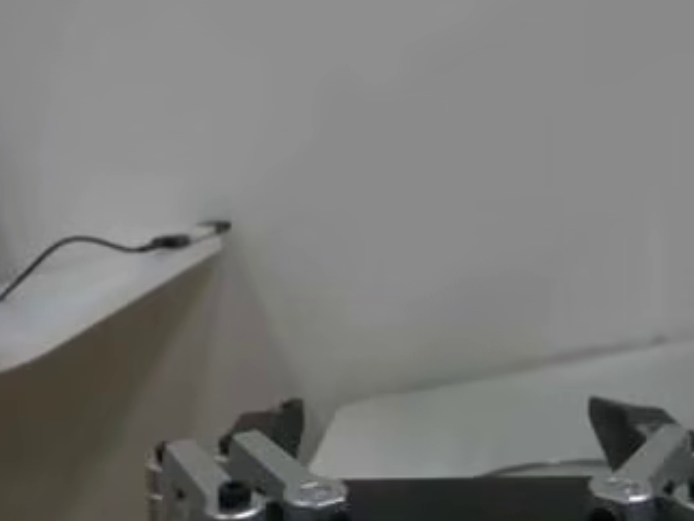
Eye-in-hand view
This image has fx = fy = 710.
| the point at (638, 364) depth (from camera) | 650 mm |
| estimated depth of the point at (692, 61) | 618 mm |
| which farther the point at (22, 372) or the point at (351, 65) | the point at (22, 372) |
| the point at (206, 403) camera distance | 830 mm |
